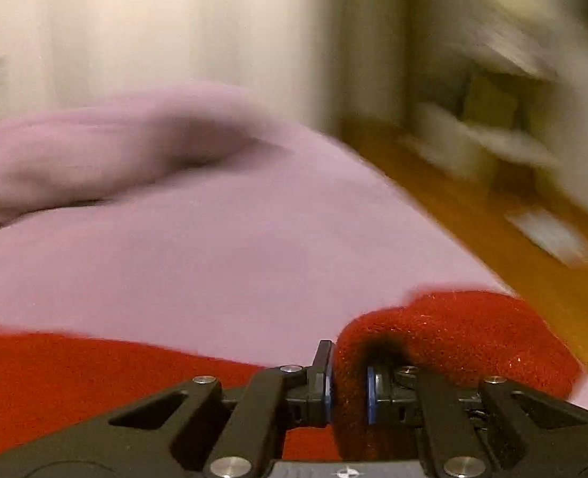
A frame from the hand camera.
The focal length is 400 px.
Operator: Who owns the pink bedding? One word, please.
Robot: Unknown
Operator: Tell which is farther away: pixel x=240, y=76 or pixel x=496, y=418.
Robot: pixel x=240, y=76
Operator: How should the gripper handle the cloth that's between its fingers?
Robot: Keep a gentle, steady pinch on the fabric and move slowly so it doesn't slip out or snag.
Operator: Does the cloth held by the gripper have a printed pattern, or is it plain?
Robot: It looks plain, with a soft, slightly fuzzy surface and no visible print.
